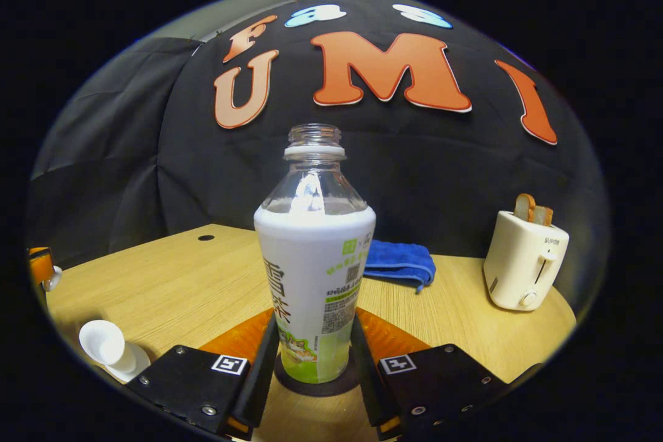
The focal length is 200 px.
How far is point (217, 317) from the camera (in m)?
0.21
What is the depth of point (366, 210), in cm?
8.6
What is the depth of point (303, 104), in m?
0.39
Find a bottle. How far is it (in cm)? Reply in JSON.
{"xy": [315, 220], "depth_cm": 7.4}
